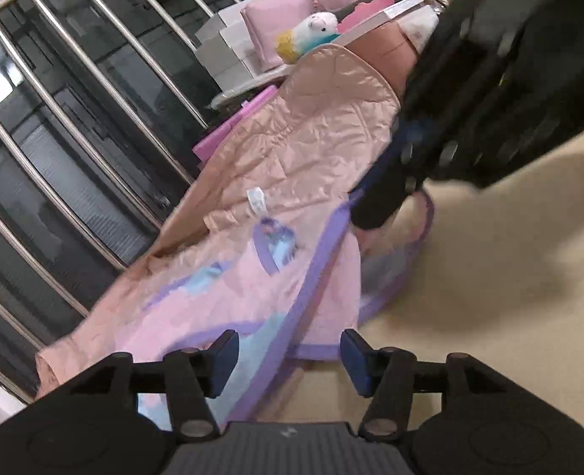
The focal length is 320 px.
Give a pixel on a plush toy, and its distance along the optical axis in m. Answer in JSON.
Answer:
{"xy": [312, 31], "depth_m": 0.423}

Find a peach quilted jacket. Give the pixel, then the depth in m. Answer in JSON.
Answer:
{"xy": [312, 141], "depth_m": 0.465}

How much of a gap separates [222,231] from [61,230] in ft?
1.364

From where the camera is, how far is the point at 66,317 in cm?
56.0

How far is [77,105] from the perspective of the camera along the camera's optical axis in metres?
0.629

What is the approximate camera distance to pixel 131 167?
28.59 inches

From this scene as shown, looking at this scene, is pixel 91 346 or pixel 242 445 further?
pixel 91 346

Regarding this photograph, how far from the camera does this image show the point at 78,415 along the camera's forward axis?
50mm

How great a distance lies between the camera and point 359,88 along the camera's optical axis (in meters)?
0.381

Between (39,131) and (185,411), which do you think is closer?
(185,411)

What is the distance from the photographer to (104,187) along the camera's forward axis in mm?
664

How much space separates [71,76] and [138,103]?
22.8cm

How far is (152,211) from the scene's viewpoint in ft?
2.244

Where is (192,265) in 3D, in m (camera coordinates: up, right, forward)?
(-0.042, -0.153, 0.471)

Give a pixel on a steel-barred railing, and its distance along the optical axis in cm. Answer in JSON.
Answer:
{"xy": [77, 134], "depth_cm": 55.8}

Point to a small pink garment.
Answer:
[248, 297]

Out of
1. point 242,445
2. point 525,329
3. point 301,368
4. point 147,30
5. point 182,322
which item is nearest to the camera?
point 242,445

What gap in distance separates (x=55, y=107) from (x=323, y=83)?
0.588 metres

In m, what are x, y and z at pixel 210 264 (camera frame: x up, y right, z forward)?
(-0.036, -0.114, 0.428)

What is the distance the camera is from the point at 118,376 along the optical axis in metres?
0.073

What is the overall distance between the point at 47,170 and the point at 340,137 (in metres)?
0.660
